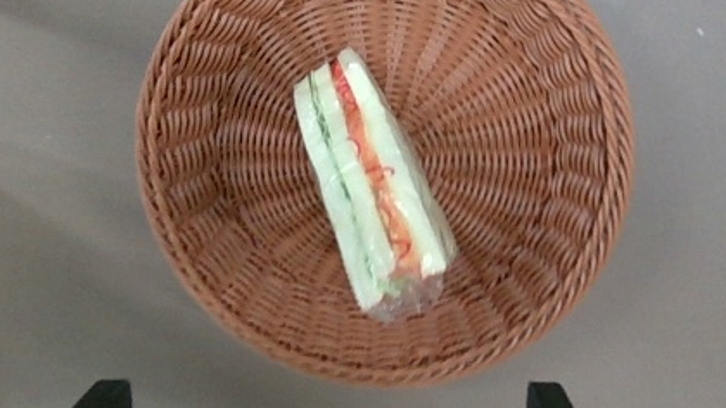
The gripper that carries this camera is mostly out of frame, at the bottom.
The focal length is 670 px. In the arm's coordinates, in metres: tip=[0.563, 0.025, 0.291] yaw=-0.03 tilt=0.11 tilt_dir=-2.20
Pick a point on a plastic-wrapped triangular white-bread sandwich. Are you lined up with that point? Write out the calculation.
Plastic-wrapped triangular white-bread sandwich: at (393, 235)
Going straight down, the gripper lands at: (382, 181)
Error right in the image ≈ 0.006 m
Error up in the image ≈ -0.023 m
Image right, in the arm's axes = (cos(yaw), sin(yaw)) = (cos(-0.03), sin(-0.03)) = (1.000, -0.030)
Image up, in the arm's axes = (-sin(yaw), cos(yaw)) = (0.030, 1.000)
Move = error right × image right + error up × image up = 0.006 × (1.000, -0.030) + (-0.023) × (0.030, 1.000) = (0.005, -0.023) m
Goal = tip + move = (0.563, 0.025) + (0.005, -0.023) = (0.568, 0.002) m
Distance to move = √(0.005² + (-0.023)²) = 0.024 m
Lined up (within 0.02 m)? 0.024 ≥ 0.02, so no
